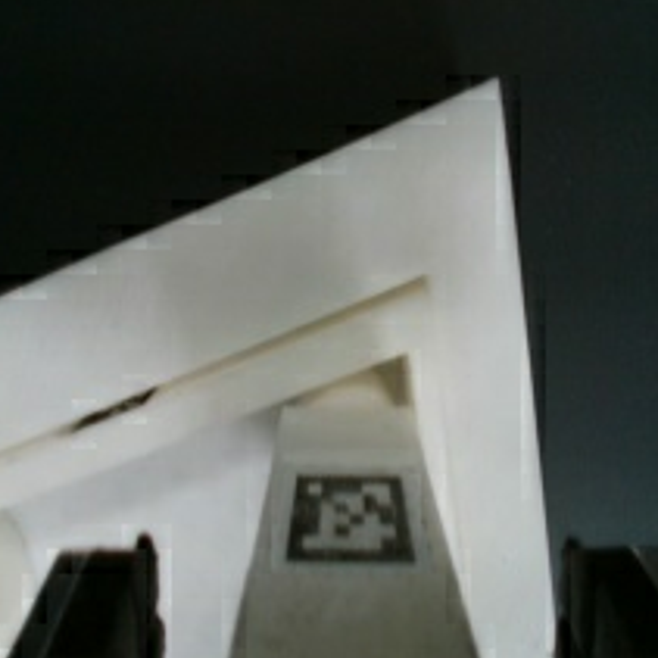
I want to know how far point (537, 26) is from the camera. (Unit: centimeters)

13.0 centimeters

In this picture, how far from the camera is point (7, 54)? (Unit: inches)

5.3 inches

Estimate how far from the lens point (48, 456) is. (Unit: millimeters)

117 millimeters

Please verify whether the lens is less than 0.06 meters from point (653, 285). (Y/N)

N

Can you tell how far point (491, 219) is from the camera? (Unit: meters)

0.108 meters

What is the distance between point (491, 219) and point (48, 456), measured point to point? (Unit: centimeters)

10.7 centimeters

